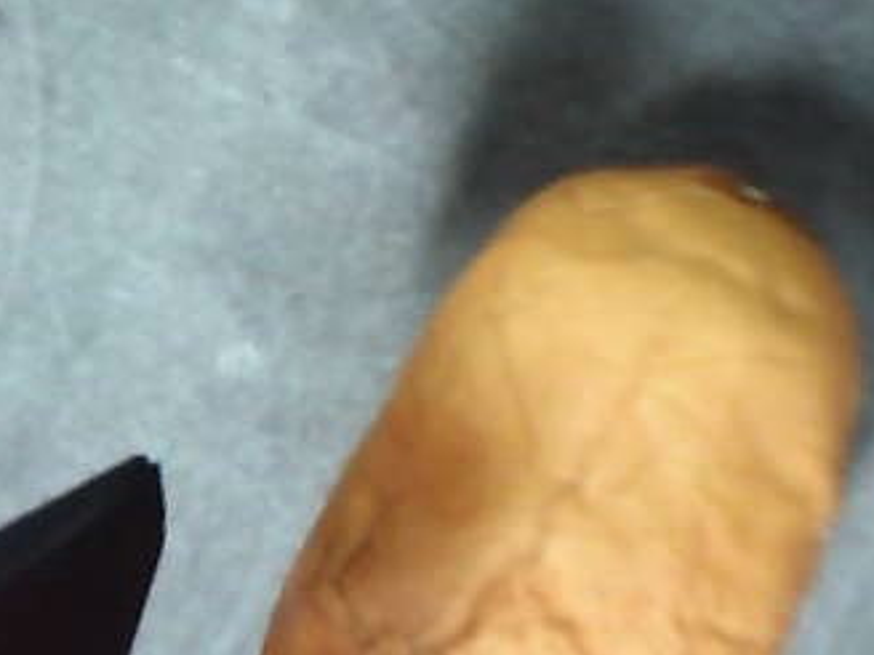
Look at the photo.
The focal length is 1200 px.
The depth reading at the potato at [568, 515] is 0.11 meters.
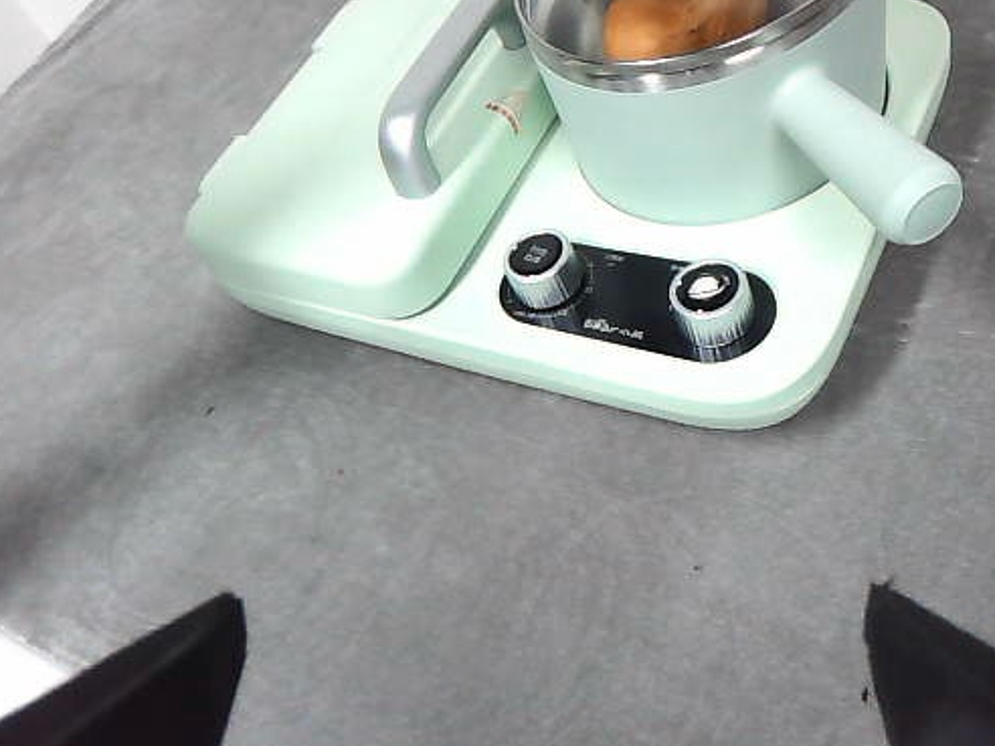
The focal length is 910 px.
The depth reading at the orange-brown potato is 0.39 meters.
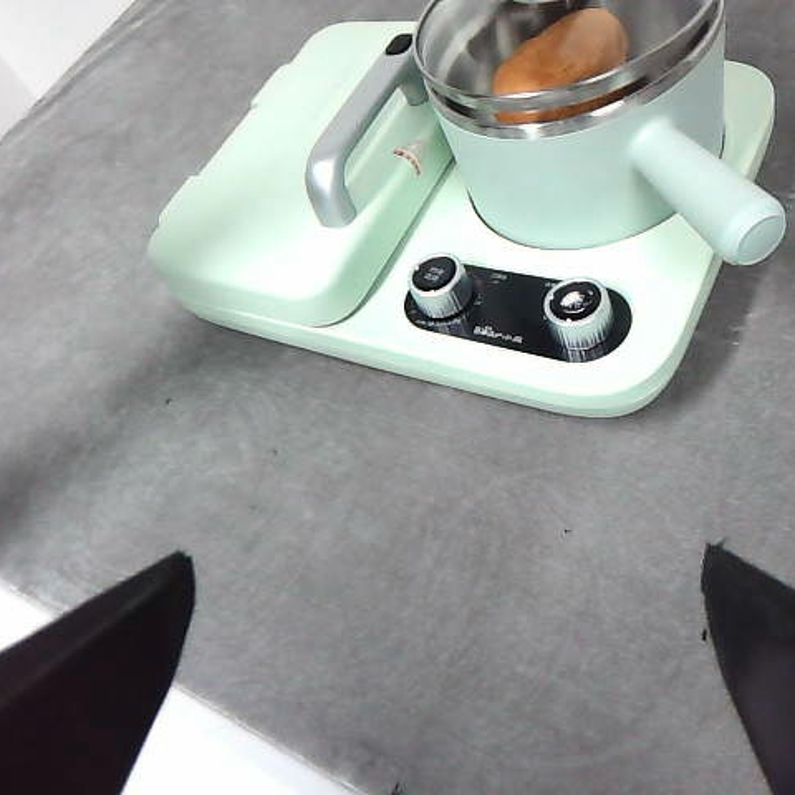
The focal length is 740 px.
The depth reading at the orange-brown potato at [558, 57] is 0.39 meters.
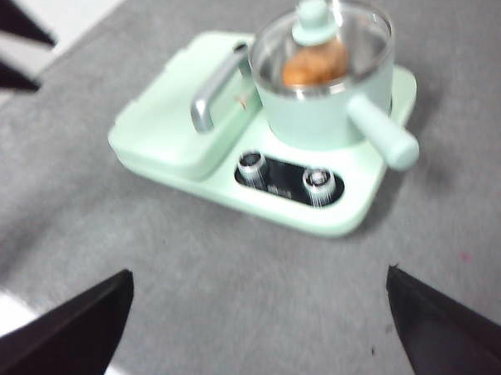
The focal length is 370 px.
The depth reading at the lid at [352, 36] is 0.42 meters.
